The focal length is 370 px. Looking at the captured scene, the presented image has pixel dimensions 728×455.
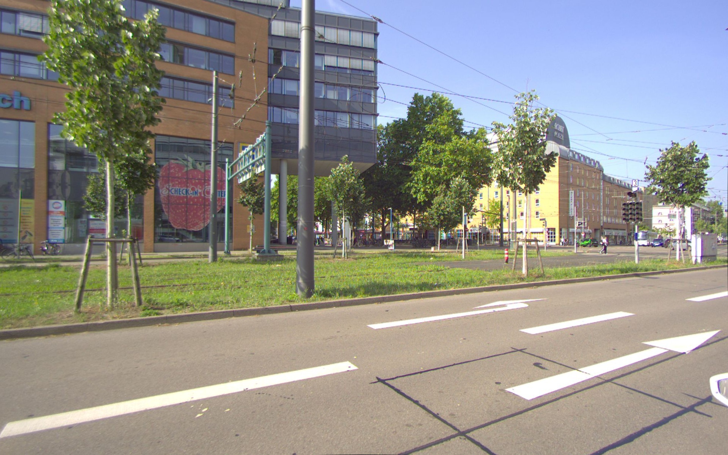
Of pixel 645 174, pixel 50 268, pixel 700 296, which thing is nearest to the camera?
pixel 700 296

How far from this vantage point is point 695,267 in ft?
51.1

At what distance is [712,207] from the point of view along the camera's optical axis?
45990mm

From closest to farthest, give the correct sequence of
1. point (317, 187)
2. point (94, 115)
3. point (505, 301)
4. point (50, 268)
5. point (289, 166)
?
point (94, 115) → point (505, 301) → point (50, 268) → point (289, 166) → point (317, 187)

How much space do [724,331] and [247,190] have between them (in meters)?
29.4

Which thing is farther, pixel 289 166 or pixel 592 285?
pixel 289 166

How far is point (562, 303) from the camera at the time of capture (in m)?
7.63

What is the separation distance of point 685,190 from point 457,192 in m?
14.6

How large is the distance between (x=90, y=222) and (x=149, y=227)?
4.44 m

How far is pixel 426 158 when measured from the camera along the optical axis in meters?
45.8

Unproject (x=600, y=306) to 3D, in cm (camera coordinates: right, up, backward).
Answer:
(464, -145, -742)

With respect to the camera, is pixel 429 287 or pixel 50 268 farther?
pixel 50 268

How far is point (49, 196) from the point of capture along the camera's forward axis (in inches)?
1211

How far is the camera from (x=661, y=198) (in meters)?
18.7

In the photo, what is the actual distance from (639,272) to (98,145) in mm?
16378

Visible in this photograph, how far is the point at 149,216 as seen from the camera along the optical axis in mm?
33556

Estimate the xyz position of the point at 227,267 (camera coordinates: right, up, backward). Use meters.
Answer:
(-6.03, -1.54, -16.16)

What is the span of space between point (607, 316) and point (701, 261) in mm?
15221

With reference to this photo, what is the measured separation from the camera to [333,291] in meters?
8.56

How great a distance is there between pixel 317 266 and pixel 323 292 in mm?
8651

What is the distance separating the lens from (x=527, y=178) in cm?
1177

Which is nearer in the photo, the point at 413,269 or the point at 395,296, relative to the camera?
the point at 395,296

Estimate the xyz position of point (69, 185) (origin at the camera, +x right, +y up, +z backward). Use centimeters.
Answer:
(-2498, 361, -3136)
